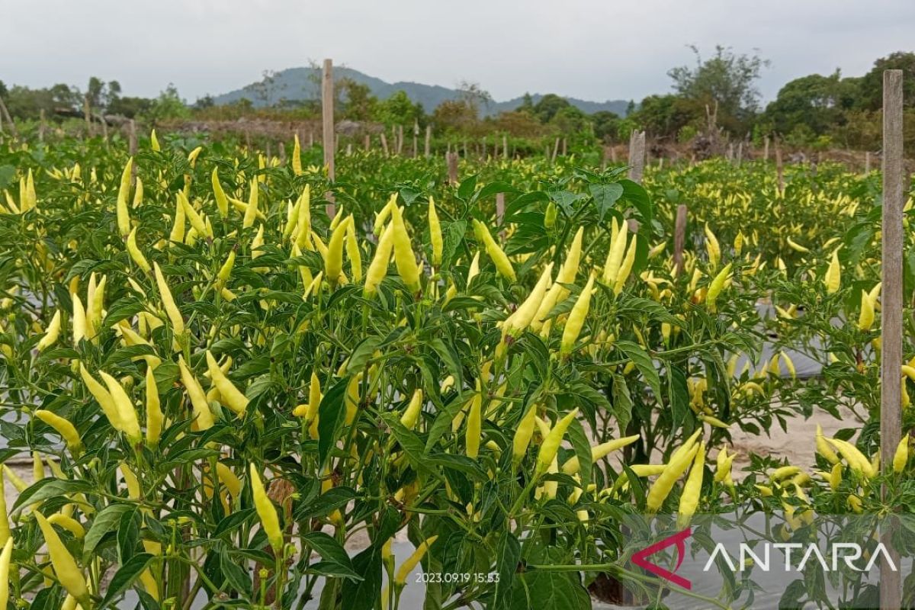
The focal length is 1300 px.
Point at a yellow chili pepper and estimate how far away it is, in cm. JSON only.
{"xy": [266, 512], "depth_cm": 86.8}
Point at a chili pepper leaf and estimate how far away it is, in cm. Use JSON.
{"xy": [330, 418], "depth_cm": 88.3}
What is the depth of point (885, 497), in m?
1.176
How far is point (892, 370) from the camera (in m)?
1.194
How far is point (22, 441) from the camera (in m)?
1.019
